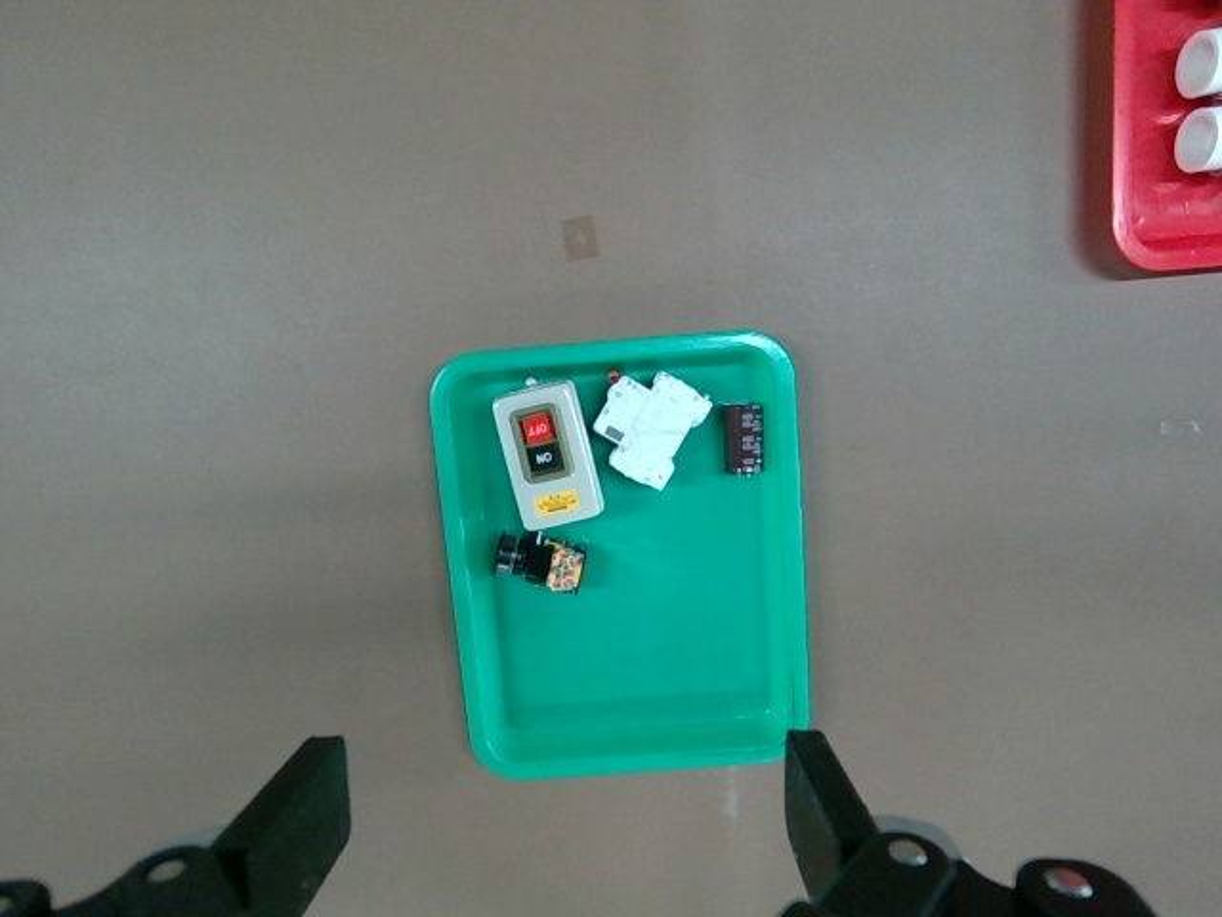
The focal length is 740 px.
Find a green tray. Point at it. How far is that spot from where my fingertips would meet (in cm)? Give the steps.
Where the fingertips would meet: pixel (570, 746), depth ≈ 16.4 cm
Green tray: pixel (673, 663), depth ≈ 59.0 cm
Ahead = object depth - fingertip depth = 59.0 - 16.4 = 42.6 cm
Right of the fingertips ≈ 5.5 cm
Down from the fingertips ≈ 9.5 cm
Total distance = sqrt(ahead^2 + right^2 + down^2) = sqrt(42.6^2 + 5.5^2 + 9.5^2) = 44.0 cm
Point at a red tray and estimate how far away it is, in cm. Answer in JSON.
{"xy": [1165, 209], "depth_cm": 53.5}
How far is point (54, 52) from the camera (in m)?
0.527
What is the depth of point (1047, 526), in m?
0.574
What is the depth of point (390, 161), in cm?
53.7
